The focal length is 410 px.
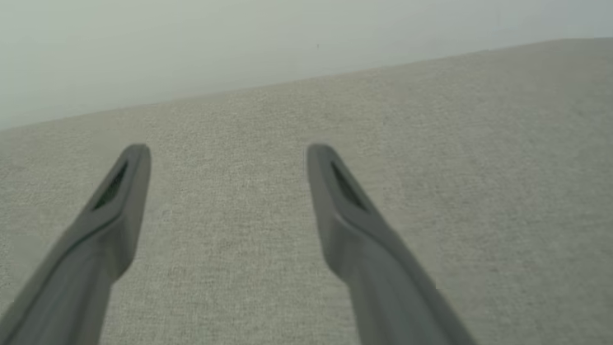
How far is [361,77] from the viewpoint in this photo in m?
0.445

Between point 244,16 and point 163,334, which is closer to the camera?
point 163,334

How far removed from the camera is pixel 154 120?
41.5 cm

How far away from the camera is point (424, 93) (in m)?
0.387

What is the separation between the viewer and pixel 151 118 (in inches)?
16.53

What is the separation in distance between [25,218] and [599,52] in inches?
21.39

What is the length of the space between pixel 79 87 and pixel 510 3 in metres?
0.647

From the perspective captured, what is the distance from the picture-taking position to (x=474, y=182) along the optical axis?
0.291 metres

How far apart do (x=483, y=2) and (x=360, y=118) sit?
0.331 m

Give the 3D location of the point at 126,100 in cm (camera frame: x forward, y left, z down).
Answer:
(62.2, 29.6, -11.8)

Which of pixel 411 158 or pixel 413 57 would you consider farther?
pixel 413 57

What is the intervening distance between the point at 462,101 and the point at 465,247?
157 millimetres

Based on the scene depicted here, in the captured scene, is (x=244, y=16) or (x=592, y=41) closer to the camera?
(x=592, y=41)

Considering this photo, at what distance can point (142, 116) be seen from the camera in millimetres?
427

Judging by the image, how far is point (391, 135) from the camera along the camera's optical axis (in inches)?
13.33

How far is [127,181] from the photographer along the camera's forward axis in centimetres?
8.9

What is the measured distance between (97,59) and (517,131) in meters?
0.554

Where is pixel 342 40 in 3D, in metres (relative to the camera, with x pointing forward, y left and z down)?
(0.586, -0.051, -0.189)

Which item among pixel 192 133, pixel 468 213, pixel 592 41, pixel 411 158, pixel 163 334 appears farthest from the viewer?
pixel 592 41

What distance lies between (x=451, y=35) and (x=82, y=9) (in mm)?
529

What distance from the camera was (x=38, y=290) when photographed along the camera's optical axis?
6.4 cm

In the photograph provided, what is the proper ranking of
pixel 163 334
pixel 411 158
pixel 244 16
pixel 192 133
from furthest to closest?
pixel 244 16, pixel 192 133, pixel 411 158, pixel 163 334

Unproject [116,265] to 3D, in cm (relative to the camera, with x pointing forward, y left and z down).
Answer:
(8.1, 4.0, 2.0)
